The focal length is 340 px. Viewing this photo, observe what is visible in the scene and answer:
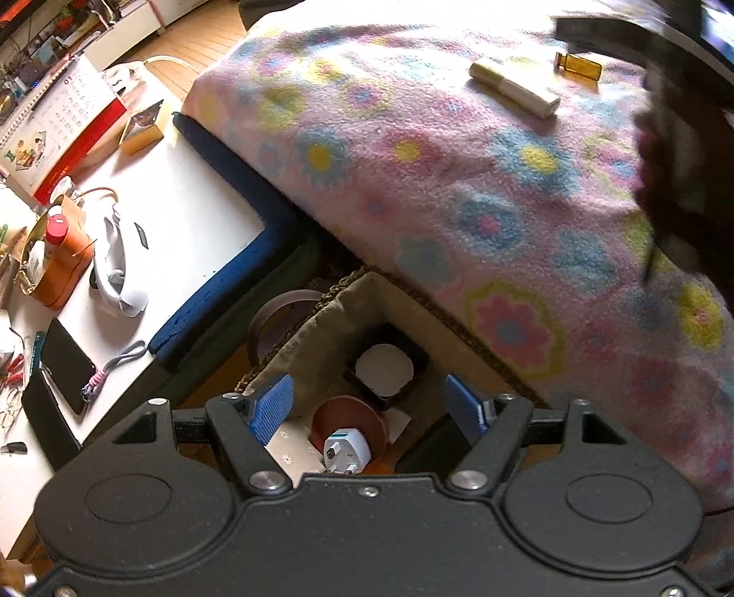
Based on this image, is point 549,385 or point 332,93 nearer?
point 549,385

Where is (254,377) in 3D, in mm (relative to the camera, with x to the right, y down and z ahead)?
(-94, 65, 264)

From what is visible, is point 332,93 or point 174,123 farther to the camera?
point 174,123

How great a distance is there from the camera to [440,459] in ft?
0.919

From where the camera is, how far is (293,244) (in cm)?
35.4

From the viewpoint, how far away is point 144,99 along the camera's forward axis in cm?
47.4

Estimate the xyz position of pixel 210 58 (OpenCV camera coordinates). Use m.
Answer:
(-0.714, -1.067, 1.124)

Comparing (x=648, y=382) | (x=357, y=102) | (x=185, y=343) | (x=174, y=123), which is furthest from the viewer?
(x=174, y=123)

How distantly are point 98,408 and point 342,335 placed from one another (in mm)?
317

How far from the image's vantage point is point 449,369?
29.5 centimetres

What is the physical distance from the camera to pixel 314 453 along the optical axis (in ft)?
0.988

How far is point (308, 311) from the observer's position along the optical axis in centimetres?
28.1

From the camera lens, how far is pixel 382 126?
0.264 m

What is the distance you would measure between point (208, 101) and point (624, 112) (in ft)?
1.691

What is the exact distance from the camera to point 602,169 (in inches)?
8.38

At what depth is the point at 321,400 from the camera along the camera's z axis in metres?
0.338

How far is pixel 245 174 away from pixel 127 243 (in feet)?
0.546

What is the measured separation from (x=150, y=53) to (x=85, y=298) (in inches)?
80.30

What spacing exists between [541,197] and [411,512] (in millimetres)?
227

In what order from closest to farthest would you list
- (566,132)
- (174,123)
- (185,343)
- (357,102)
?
(566,132), (357,102), (185,343), (174,123)

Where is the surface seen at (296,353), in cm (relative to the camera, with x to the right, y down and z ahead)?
(-6.2, 4.6, 27.8)

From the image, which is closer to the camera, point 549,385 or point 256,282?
point 549,385

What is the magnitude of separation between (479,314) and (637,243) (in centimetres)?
13.7
